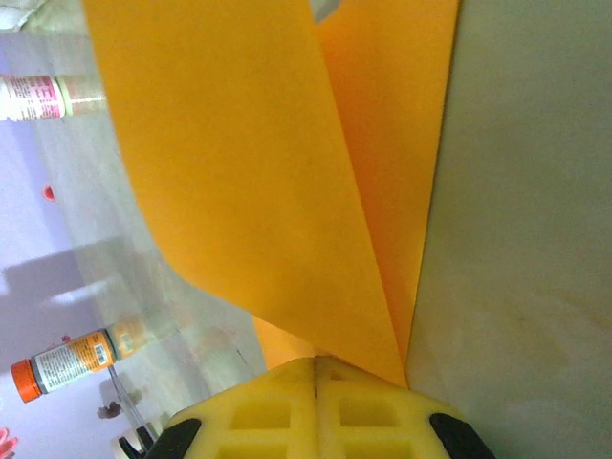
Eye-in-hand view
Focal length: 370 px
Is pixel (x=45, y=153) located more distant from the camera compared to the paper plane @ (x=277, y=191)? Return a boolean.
true
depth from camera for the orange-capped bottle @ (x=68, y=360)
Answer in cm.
47.6 cm
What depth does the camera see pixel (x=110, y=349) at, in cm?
49.8 cm
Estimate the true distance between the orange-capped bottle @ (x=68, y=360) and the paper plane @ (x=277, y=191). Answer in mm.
537 mm
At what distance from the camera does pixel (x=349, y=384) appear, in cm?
7.5 cm
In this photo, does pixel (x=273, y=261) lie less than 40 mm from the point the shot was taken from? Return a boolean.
false
